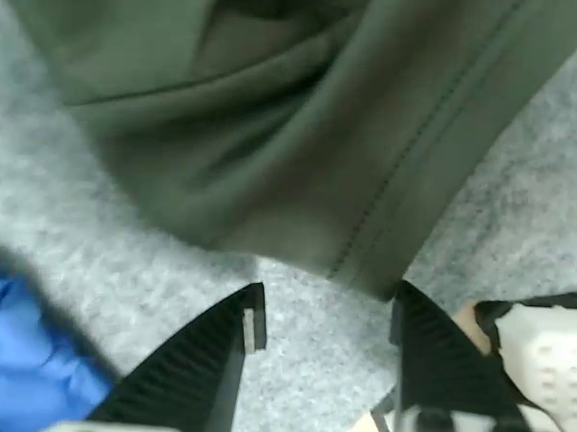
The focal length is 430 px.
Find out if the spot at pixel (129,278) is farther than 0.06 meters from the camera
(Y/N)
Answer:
Y.
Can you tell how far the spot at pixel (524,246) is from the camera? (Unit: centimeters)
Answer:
13.9 centimeters.
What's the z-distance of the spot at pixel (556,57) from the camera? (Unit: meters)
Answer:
0.105 meters.
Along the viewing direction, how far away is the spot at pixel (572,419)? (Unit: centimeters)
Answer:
15.7 centimeters.
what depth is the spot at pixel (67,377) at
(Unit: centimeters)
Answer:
12.6 centimeters.
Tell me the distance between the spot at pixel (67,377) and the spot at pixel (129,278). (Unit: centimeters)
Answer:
3.4 centimeters.
